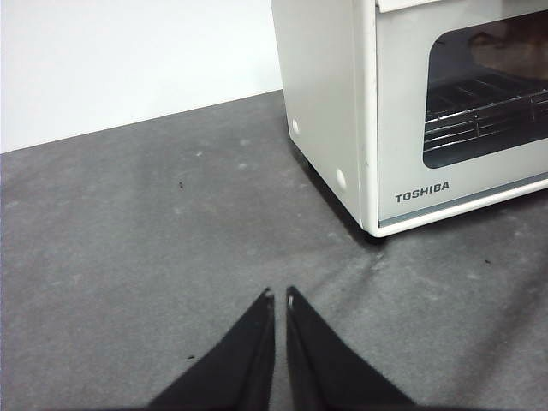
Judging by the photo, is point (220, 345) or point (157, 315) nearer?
point (220, 345)

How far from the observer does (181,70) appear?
0.665 metres

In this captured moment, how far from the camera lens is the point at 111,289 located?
1.068 feet

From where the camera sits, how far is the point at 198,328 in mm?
277

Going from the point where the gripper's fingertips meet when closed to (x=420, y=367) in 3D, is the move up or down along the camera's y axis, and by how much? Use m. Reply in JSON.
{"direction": "down", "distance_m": 0.064}

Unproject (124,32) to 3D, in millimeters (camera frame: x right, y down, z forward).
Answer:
(-244, -273, 613)

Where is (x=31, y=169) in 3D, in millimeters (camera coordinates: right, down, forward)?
(-370, -55, 581)

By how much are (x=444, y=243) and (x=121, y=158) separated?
0.452 m

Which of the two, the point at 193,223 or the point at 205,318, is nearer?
the point at 205,318

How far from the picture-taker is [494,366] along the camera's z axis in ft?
0.722

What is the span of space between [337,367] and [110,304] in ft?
0.920

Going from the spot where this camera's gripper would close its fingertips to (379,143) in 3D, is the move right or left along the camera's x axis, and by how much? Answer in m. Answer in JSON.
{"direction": "right", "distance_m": 0.062}

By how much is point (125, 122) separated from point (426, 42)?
58.8cm

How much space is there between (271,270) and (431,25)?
20.4cm

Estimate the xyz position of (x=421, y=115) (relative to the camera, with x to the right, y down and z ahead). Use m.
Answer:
(0.088, -0.057, 0.244)

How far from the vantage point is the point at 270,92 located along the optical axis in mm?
725

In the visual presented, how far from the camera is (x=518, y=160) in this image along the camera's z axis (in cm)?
28.8

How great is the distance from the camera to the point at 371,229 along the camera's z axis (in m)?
0.285

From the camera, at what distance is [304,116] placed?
365mm

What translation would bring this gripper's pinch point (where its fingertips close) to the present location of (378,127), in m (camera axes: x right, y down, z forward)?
(0.060, -0.078, 0.116)

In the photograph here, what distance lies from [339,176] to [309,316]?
0.717ft

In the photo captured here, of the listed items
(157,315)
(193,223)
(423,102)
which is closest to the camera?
(423,102)

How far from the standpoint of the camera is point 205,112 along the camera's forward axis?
682mm

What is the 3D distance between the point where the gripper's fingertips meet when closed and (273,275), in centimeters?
18.9

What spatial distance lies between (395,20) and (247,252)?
0.213m

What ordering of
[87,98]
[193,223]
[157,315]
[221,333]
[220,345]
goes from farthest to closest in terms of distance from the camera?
[87,98] > [193,223] > [157,315] > [221,333] > [220,345]

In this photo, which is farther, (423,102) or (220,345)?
(423,102)
